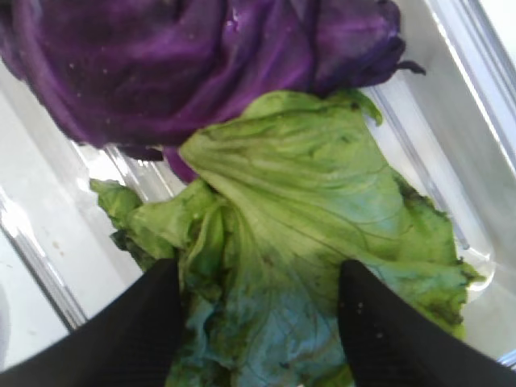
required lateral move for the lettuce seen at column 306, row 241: Right.
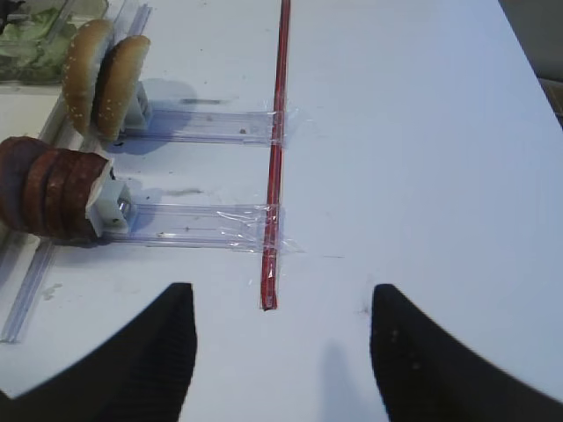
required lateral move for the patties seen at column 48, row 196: Left.
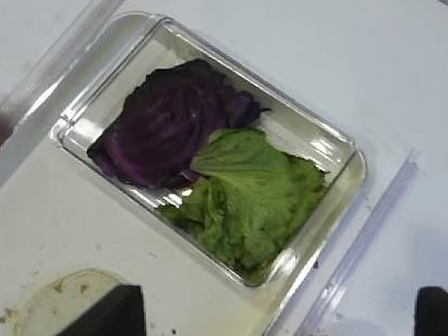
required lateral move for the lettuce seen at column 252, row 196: Left.
